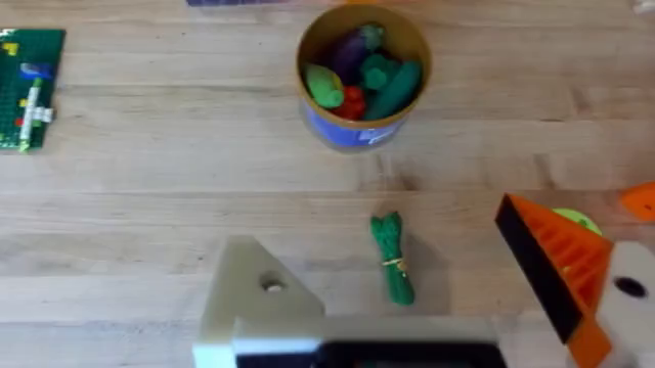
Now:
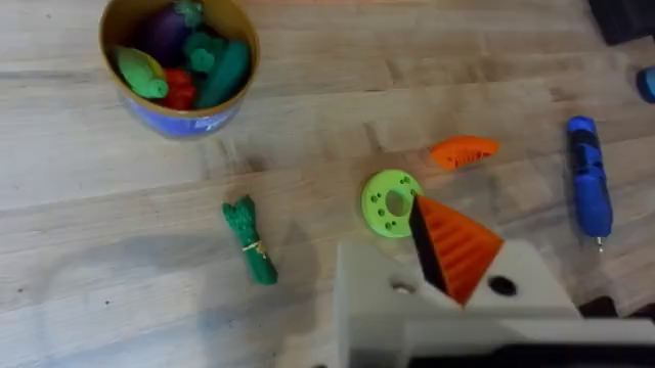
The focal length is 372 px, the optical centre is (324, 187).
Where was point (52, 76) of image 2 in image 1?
[253, 89]
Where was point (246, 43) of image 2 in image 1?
[419, 64]
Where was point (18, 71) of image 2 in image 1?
[232, 84]
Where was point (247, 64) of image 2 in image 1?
[416, 82]
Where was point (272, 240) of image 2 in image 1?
[415, 261]
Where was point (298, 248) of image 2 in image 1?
[441, 276]
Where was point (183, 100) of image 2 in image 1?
[353, 112]
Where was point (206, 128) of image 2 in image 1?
[368, 141]
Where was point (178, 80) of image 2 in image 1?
[352, 95]
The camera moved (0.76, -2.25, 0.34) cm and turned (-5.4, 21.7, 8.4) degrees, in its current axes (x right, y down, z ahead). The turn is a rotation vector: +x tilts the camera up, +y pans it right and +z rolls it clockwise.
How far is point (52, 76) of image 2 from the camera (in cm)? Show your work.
In image 1: (253, 89)
Lens distortion: small
Without the rotation = (253, 89) rotated by (5.4, -21.7, -8.4) degrees = (61, 55)
Parallax in y = 55 − 76 = -21 px
Pixels from centre = 55 − 187 = -132 px
Depth = (focal length × move down − pixels from centre × move ahead) / parallax = (372 × (-2.25) − (-132) × 0.34) / (-21) = (-837 − (-44.88)) / (-21) = -792.12 / (-21) = 37.7 cm
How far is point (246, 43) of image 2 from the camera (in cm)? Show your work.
In image 1: (419, 64)
Lens distortion: small
Without the rotation = (419, 64) rotated by (5.4, -21.7, -8.4) degrees = (255, 23)
Parallax in y = 23 − 43 = -20 px
Pixels from centre = 23 − 187 = -164 px
Depth = (focal length × move down − pixels from centre × move ahead) / parallax = (372 × (-2.25) − (-164) × 0.34) / (-20) = (-837 − (-55.76)) / (-20) = -781.24 / (-20) = 39.1 cm
